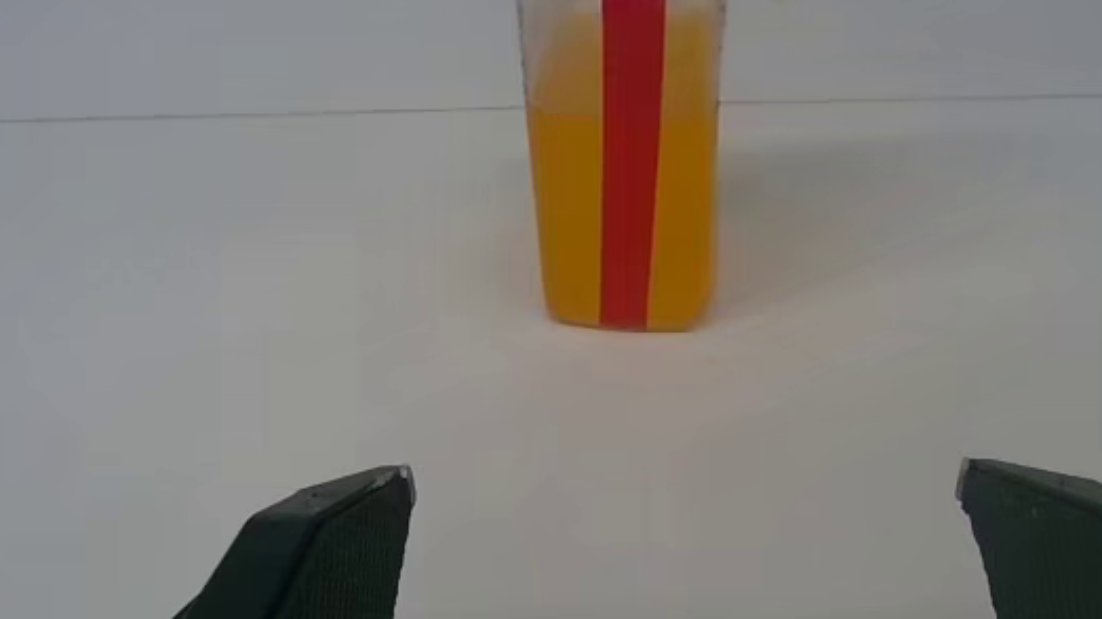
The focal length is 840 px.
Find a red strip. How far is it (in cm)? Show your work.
Location: (637, 60)
Edges: (605, 120), (660, 120)
Span in pixels = 660 - 605 = 55 px
Physical span ~ 1.1 cm
Distance = focal length * physical span / span in pixels = 840 * 1.1 / 55 = 16.8 cm
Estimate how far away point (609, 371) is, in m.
0.19
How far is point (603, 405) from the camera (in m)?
0.18
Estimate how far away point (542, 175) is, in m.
0.18
